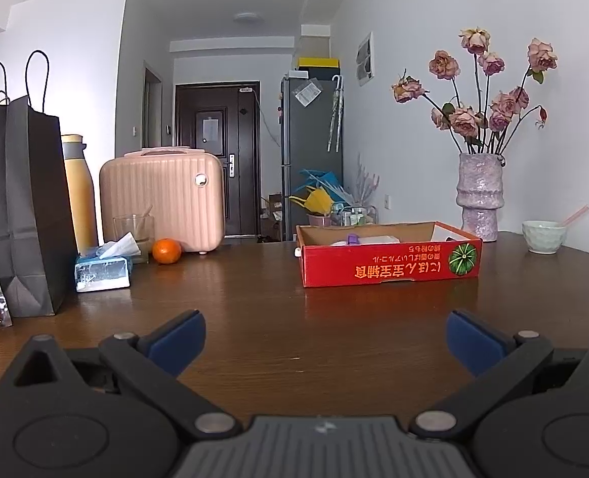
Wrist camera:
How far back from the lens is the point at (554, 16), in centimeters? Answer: About 71.2 cm.
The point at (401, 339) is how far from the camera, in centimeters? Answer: About 41.5 cm.
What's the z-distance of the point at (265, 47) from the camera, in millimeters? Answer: About 4393 mm.
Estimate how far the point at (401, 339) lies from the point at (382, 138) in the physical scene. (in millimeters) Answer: About 2085 mm.
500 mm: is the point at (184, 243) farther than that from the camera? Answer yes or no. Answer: Yes.
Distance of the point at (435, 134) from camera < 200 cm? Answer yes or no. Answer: Yes.
